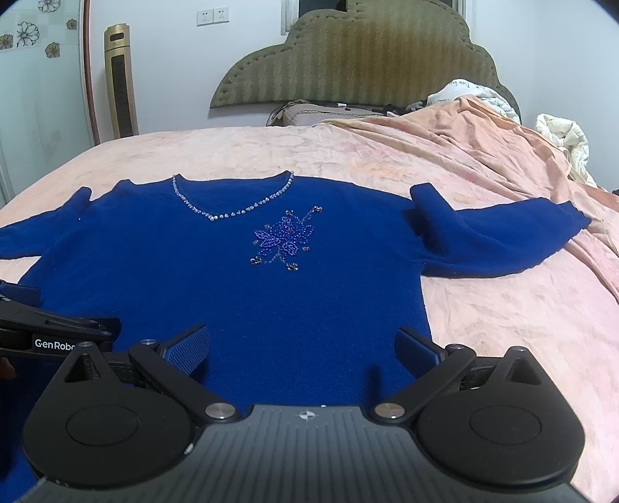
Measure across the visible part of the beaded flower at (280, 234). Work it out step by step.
Real size: about 5.1 cm
Endpoints: (255, 230), (308, 239)
Size in pixels = sqrt((308 - 255)^2 + (239 - 230)^2) = 54 px
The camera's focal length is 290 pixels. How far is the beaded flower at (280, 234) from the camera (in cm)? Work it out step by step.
Depth = focal length * real size / size in pixels = 290 * 5.1 / 54 = 27.4 cm
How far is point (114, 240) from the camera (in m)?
0.26
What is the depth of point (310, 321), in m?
0.20
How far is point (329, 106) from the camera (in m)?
1.40
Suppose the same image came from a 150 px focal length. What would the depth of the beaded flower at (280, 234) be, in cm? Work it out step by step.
Depth = focal length * real size / size in pixels = 150 * 5.1 / 54 = 14.2 cm
